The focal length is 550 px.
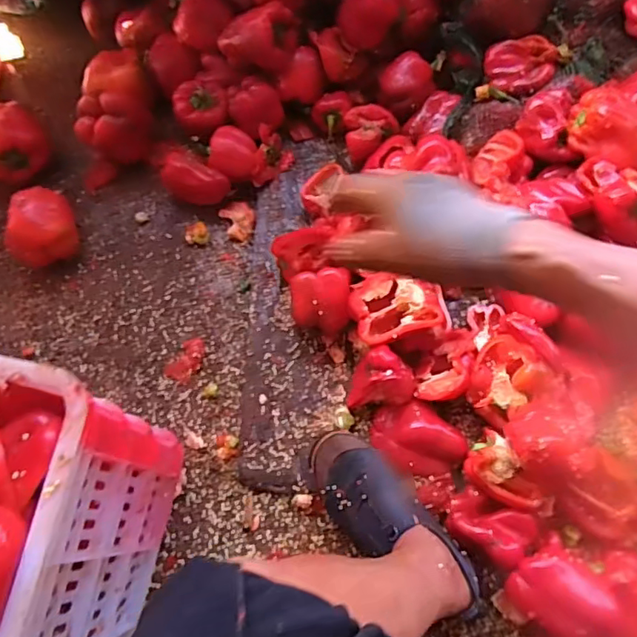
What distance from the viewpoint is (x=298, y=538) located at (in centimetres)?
64.3

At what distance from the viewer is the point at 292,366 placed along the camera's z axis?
27.59 inches

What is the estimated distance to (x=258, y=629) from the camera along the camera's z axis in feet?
0.809

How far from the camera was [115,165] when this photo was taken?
817mm

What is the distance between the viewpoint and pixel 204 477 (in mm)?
669

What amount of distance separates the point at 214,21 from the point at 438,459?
683mm

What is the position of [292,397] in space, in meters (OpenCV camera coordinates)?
(-0.033, 0.099, 0.687)

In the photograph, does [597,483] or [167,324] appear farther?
[167,324]

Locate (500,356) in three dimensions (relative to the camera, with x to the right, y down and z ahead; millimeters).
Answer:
(206, 43, 623)

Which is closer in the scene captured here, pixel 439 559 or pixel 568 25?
pixel 439 559

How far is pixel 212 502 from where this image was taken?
2.160 feet

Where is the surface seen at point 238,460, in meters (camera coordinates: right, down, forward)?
(-0.098, 0.174, 0.670)

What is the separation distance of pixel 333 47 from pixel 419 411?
0.517 metres

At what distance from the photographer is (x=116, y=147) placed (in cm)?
77.9

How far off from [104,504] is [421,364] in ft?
1.275

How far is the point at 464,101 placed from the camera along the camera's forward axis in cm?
77.0

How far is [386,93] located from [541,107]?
0.212 metres

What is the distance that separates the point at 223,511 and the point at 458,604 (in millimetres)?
282

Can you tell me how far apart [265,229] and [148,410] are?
0.958 feet

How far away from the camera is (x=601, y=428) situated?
0.647 m

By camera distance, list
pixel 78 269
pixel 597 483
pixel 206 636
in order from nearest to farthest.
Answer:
pixel 206 636
pixel 597 483
pixel 78 269

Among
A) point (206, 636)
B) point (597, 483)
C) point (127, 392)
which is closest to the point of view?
point (206, 636)

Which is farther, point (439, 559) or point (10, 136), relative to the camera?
point (10, 136)
